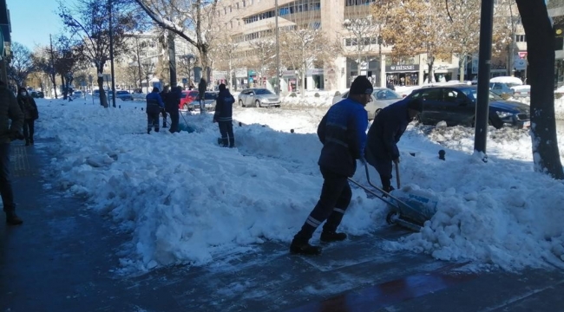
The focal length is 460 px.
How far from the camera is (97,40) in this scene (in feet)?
112

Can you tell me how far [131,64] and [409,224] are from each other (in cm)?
7954

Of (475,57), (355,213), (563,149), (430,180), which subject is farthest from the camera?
(475,57)

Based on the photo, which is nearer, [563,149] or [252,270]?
[252,270]

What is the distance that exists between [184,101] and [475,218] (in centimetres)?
3079

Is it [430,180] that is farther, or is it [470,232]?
[430,180]

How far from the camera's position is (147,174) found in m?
7.33

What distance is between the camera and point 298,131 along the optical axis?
17.0 metres

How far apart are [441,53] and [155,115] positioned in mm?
31354

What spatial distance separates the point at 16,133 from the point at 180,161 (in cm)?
355

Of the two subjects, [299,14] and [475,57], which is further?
[299,14]

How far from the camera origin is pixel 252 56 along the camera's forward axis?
63781 mm

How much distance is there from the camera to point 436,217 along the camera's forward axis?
16.0 ft

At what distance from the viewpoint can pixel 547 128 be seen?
6.65 meters

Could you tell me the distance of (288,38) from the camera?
54.6 m

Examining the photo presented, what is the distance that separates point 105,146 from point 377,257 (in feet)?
26.9

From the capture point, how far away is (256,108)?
30172 mm

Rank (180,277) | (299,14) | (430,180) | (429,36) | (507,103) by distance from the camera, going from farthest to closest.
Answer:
(299,14)
(429,36)
(507,103)
(430,180)
(180,277)

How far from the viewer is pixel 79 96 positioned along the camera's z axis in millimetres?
76500

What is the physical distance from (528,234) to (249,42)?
62939mm

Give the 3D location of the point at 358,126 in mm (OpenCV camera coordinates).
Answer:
(728, -284, 4379)

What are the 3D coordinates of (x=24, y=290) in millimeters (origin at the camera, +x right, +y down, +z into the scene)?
(-2195, 1151, 3943)

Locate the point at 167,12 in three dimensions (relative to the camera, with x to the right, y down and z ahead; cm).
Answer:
(-567, -708, 2278)
